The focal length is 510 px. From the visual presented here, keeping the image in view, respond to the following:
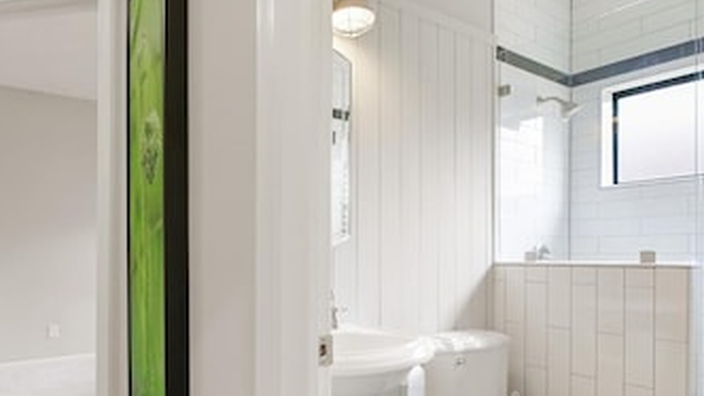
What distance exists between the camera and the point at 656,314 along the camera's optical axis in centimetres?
229

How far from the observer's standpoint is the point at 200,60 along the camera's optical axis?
1.21 meters

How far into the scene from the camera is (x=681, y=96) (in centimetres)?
298

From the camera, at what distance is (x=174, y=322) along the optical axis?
3.73 feet

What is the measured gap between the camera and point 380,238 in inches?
89.6

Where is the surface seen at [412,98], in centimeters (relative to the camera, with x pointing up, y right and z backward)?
(43, 24, -247)

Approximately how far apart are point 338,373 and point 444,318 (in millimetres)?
1199

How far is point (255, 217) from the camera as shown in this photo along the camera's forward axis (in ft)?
3.24

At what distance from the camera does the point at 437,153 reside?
8.44 feet

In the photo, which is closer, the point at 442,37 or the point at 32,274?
the point at 442,37

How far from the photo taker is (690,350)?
7.19ft

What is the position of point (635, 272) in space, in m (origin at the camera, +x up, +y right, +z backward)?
(-0.33, 1.15, -2.38)

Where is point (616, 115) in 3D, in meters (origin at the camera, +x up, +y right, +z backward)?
(0.41, 1.37, -3.15)

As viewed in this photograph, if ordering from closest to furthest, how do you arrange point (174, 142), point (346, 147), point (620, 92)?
point (174, 142)
point (346, 147)
point (620, 92)

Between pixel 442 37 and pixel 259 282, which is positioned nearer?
pixel 259 282

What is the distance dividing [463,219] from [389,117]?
0.67 m

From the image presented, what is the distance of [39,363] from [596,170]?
4.58 meters

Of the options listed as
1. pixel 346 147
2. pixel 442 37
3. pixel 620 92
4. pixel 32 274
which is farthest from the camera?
pixel 32 274

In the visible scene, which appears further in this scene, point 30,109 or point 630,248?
point 30,109

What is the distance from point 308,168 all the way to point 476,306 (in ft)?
6.35

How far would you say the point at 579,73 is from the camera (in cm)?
328

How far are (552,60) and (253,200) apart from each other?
2.70 m

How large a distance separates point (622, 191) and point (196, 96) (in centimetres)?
257
